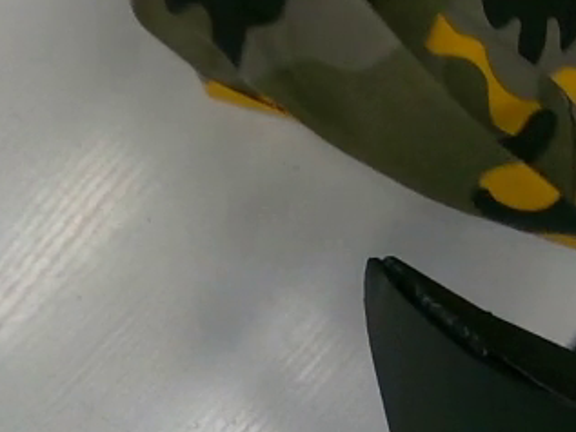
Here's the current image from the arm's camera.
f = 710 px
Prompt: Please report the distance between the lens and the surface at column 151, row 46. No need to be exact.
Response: approx. 36 cm

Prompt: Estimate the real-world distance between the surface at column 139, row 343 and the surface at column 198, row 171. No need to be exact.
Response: approx. 9 cm

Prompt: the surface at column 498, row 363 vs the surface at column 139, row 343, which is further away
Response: the surface at column 139, row 343

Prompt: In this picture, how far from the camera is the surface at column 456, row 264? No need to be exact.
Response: approx. 38 cm

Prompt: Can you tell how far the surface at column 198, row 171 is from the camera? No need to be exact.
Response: approx. 37 cm

